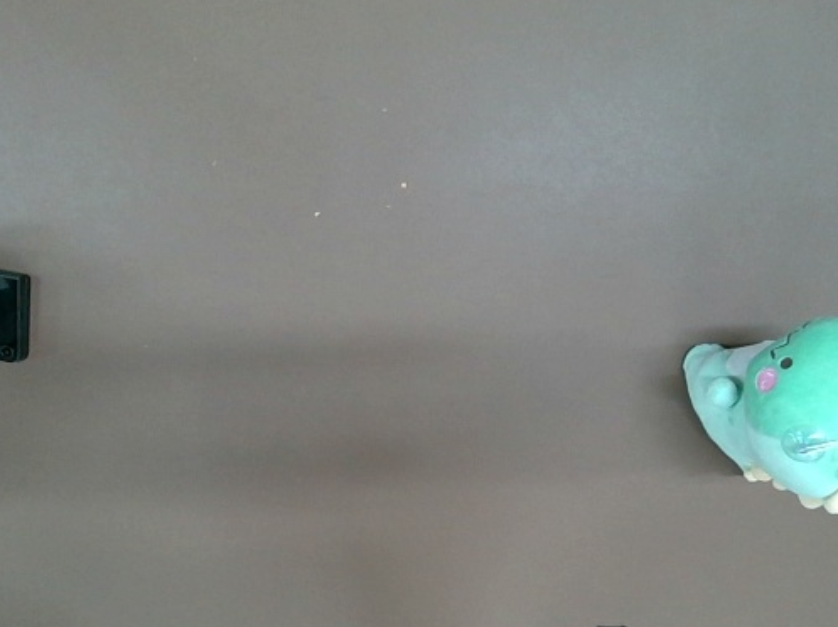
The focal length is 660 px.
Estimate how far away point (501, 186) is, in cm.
55.8
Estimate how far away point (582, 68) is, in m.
0.530
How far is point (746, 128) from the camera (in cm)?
53.5
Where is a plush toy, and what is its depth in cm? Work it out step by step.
Pixel: (808, 408)
Edges: (787, 334), (825, 508)
Apparent span = √((825 − 787)² + (508 − 334)²) = 178 px
True span ≈ 12.4 cm
Distance from the camera = focal length × true span ÷ apparent span = 660 × 12.4 ÷ 178 = 46.0 cm
